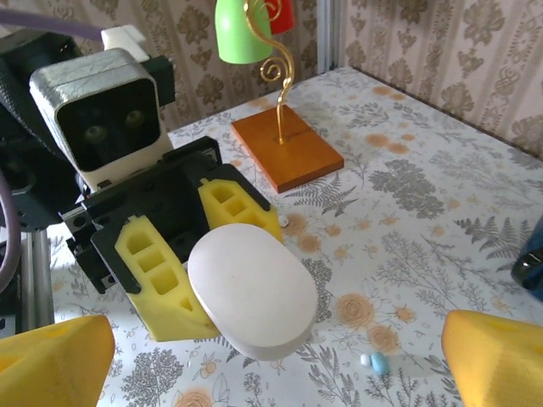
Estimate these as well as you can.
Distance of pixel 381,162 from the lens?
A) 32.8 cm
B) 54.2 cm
B
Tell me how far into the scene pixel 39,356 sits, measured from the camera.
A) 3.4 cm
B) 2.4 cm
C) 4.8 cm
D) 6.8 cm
D
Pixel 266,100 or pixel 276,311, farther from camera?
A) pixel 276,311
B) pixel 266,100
B
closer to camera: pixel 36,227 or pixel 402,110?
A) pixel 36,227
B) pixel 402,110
A
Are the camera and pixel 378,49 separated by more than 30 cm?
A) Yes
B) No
A
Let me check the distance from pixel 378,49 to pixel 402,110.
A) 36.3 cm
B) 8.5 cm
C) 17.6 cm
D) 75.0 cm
C
